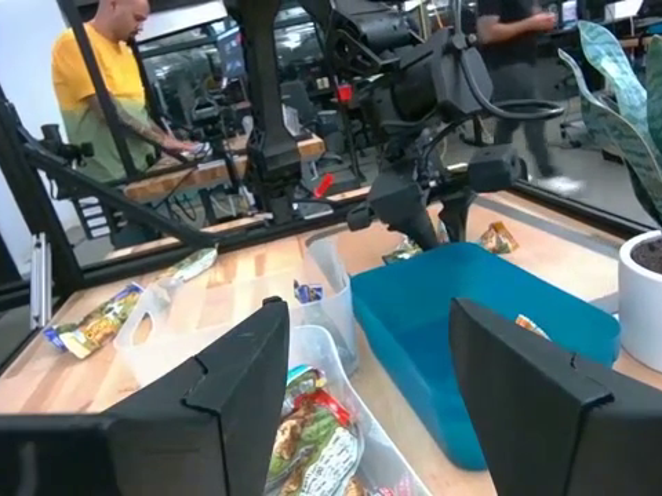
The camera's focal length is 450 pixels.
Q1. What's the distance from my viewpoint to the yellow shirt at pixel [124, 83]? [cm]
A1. 188.1 cm

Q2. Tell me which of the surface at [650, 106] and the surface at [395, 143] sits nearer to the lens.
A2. The surface at [650, 106]

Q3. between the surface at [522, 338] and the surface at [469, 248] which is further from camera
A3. The surface at [469, 248]

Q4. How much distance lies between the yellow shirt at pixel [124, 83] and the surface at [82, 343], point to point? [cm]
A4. 168.1 cm

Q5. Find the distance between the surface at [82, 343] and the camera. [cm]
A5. 52.1 cm

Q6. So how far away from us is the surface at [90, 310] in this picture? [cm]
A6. 64.9 cm

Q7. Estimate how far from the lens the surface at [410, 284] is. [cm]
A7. 41.6 cm

